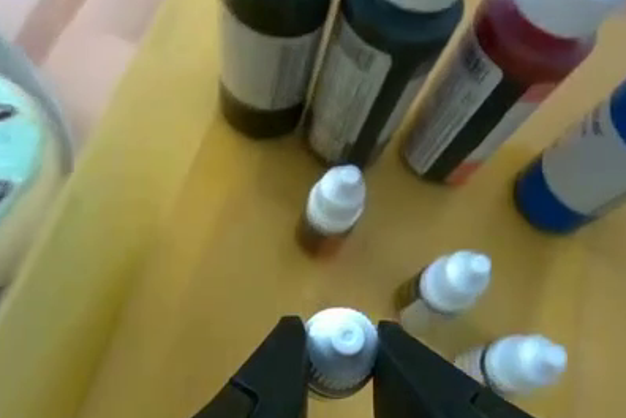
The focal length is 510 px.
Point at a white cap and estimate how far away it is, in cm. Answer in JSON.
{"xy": [342, 333], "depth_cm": 9.7}
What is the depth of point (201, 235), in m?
0.19
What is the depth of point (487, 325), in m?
0.20
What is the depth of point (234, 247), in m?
0.19
